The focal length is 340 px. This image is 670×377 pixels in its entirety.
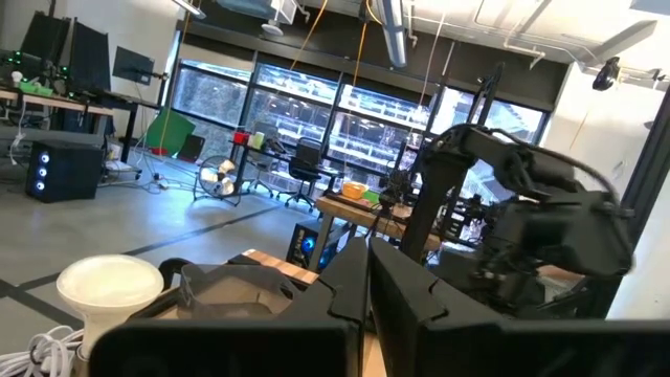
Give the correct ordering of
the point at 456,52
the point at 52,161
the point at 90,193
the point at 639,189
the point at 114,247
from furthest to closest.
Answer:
the point at 456,52 > the point at 90,193 > the point at 52,161 > the point at 114,247 > the point at 639,189

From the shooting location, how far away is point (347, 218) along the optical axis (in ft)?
6.654

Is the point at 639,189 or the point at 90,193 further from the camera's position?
the point at 90,193

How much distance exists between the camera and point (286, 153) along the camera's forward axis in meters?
4.454

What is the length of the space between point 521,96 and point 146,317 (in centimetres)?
484.3

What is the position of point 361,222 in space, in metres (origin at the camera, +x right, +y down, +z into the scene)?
(0.143, 0.180, 1.989)

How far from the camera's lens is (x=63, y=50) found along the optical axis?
9.871 feet

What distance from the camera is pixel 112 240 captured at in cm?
254.4

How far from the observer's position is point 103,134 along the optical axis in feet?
11.555

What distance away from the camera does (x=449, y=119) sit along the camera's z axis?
4.543m

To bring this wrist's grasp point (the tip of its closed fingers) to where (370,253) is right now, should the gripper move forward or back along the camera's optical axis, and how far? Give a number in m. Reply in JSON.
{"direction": "back", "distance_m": 0.017}

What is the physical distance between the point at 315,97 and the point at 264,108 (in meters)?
0.799

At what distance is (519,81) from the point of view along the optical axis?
431.8 centimetres

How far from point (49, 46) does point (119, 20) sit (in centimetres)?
174.8

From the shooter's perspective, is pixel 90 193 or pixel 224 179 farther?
pixel 224 179

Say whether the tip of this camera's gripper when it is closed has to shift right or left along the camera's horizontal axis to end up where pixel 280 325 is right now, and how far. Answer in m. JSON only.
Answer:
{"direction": "left", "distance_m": 0.016}

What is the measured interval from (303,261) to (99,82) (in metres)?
2.676

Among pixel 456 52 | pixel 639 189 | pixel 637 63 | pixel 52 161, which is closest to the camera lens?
pixel 639 189

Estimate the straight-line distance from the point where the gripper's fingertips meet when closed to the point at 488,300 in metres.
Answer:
0.331

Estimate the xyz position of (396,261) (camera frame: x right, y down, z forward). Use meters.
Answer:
(0.015, 0.017, 0.085)

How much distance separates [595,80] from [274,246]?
405.4 centimetres

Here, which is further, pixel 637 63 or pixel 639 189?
pixel 637 63

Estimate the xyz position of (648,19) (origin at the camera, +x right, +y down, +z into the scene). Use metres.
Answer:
(2.875, -1.591, 3.106)

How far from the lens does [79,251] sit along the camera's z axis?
2.265 meters

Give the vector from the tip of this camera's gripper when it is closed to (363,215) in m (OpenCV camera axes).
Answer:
(0.146, 0.118, 1.880)

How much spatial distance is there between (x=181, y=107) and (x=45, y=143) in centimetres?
272.8

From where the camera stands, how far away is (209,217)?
12.017 ft
